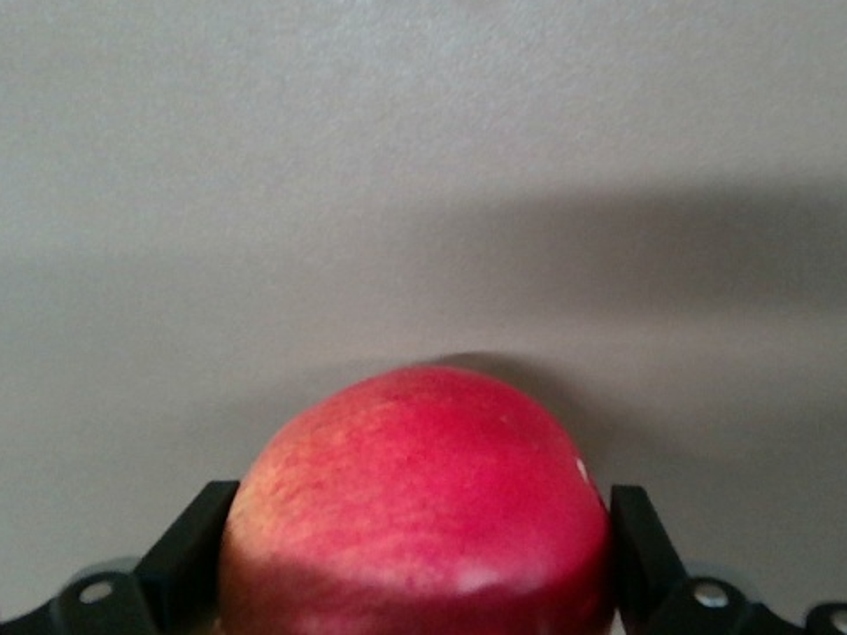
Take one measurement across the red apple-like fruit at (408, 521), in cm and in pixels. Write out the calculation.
True size ≈ 7.3 cm
Edges: (228, 521), (607, 521)
Size in pixels = 607 - 228 = 379 px
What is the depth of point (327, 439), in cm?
13.0
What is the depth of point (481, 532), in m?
0.12
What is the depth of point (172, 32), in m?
0.16
